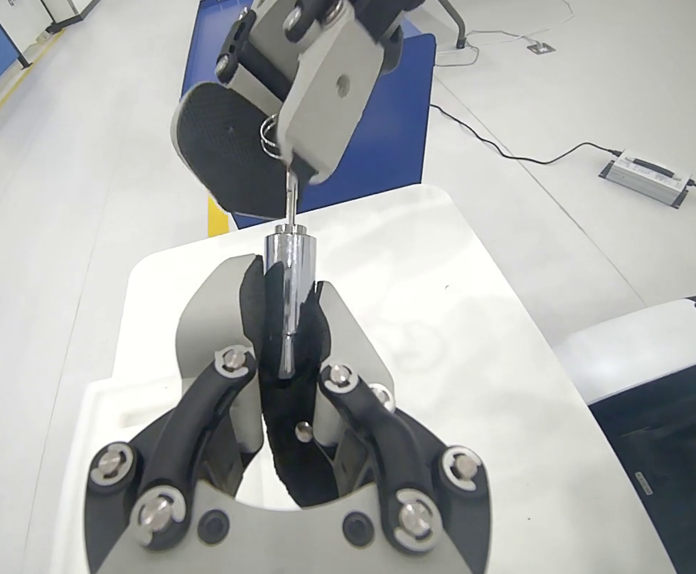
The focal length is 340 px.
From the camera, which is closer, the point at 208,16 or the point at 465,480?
the point at 465,480

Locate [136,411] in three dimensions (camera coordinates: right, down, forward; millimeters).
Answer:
(-271, 162, 396)

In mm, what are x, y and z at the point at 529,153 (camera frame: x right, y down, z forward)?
(794, -588, 1611)

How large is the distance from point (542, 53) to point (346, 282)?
238.4 centimetres

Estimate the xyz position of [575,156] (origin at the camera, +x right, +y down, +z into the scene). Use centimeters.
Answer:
(96.0, -55.3, 156.8)

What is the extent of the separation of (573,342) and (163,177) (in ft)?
6.380

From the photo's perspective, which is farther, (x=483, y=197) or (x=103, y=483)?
(x=483, y=197)

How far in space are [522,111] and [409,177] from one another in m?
1.473

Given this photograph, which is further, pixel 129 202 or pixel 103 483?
pixel 129 202

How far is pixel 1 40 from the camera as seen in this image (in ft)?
9.842

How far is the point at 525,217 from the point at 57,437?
73.79 inches

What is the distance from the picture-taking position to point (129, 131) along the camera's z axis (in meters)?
2.124

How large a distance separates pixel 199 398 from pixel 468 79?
239.6 cm

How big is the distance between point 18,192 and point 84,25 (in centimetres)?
399.9

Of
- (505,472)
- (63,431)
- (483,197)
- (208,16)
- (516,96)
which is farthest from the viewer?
(516,96)

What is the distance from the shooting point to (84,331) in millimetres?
1220

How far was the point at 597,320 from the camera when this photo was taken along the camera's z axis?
1.133 metres

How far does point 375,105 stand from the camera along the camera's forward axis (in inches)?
22.55

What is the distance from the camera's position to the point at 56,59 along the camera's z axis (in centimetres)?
335.2

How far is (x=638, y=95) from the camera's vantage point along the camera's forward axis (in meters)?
1.801

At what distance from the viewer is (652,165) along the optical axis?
139.1 cm

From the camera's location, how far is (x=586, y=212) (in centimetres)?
138.6

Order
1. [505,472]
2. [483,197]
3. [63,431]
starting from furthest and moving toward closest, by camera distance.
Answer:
[483,197] > [63,431] > [505,472]
